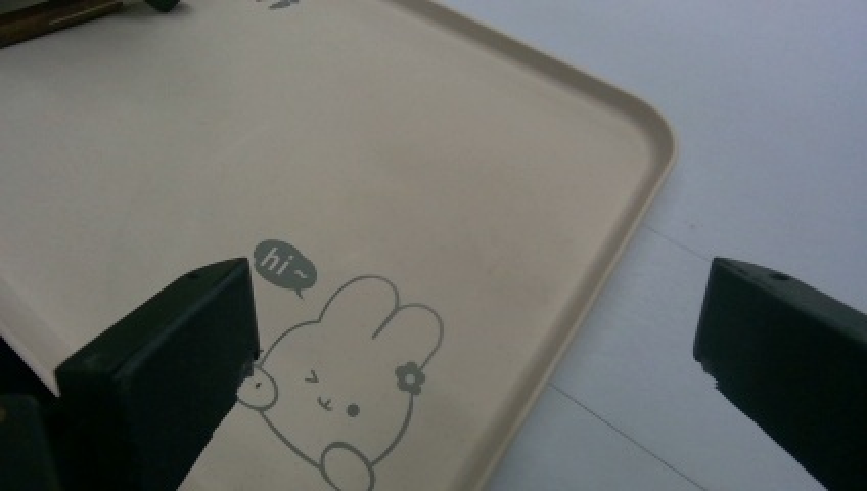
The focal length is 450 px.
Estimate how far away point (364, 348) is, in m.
0.178
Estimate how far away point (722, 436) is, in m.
0.170
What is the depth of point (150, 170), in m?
0.216
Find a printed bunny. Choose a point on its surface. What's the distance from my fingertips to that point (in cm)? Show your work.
Where the fingertips would meet: at (467, 271), depth ≈ 11.2 cm
Printed bunny: at (350, 395), depth ≈ 16.9 cm
Forward = object depth - fingertip depth = 16.9 - 11.2 = 5.7 cm
Right of the fingertips ≈ -4.0 cm
Down from the fingertips ≈ 5.1 cm
Straight-line distance = √(forward² + right² + down²) = √(5.7² + (-4.0)² + 5.1²) = 8.6 cm
